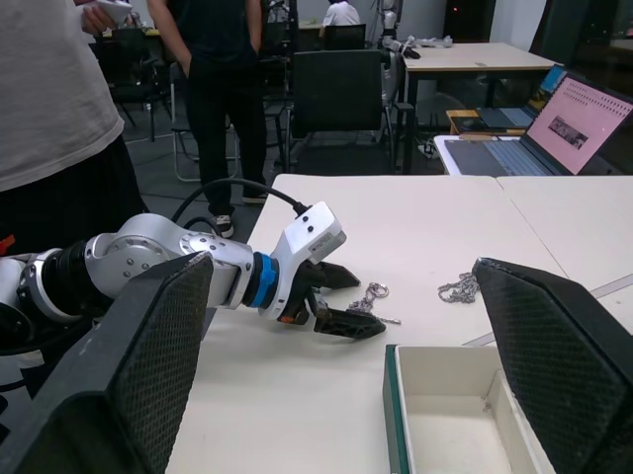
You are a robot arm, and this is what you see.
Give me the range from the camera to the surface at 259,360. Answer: ~13.8 inches.
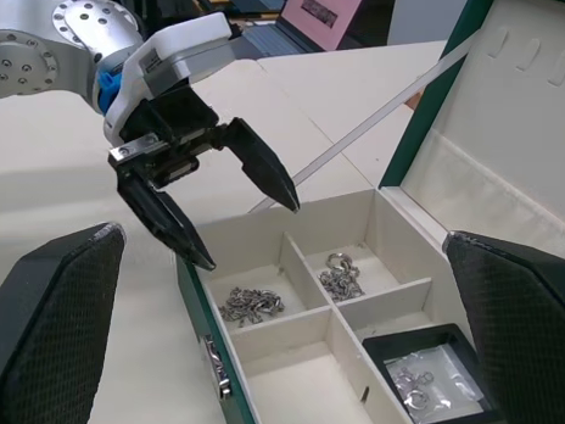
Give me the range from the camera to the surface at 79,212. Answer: ~16.6 inches.
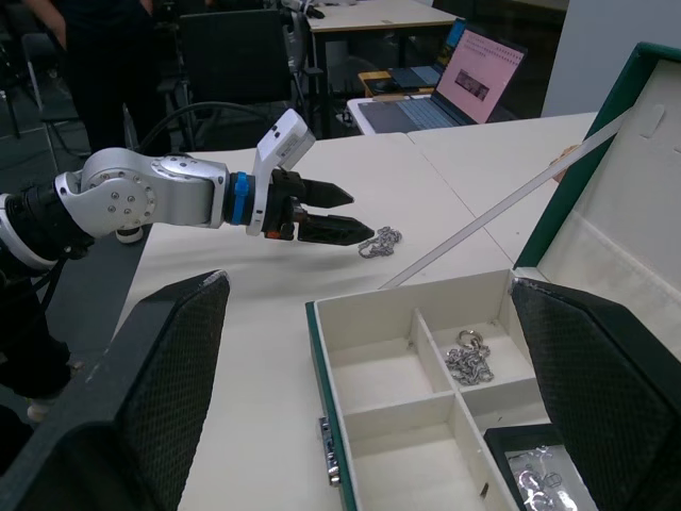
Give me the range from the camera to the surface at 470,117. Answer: ~48.2 inches.
